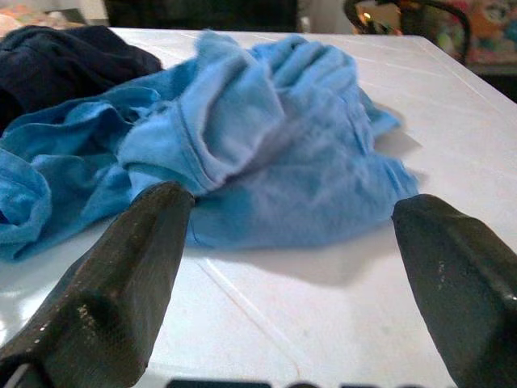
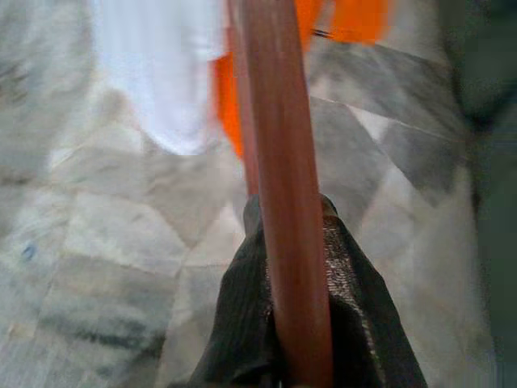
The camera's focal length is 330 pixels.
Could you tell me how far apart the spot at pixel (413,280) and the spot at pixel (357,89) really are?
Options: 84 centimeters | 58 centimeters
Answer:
58 centimeters
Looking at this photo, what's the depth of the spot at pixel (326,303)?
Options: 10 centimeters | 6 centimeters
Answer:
6 centimeters
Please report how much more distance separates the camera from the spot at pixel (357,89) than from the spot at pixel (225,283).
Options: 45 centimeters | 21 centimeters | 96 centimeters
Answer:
96 centimeters
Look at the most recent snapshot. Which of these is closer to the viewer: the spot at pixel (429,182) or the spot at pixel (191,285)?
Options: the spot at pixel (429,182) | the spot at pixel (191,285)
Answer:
the spot at pixel (191,285)
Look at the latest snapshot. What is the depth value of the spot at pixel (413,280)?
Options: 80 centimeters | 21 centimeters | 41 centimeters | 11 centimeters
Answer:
80 centimeters
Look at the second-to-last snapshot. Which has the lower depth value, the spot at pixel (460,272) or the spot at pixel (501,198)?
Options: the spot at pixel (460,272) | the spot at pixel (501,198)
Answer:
the spot at pixel (460,272)
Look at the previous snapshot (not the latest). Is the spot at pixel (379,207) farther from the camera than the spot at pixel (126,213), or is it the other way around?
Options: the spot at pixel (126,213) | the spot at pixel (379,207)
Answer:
the spot at pixel (379,207)
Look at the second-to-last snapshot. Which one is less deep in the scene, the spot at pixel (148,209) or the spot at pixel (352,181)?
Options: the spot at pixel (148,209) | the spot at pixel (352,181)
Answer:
the spot at pixel (148,209)
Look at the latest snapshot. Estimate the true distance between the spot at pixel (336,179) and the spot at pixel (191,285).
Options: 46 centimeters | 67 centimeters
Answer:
46 centimeters
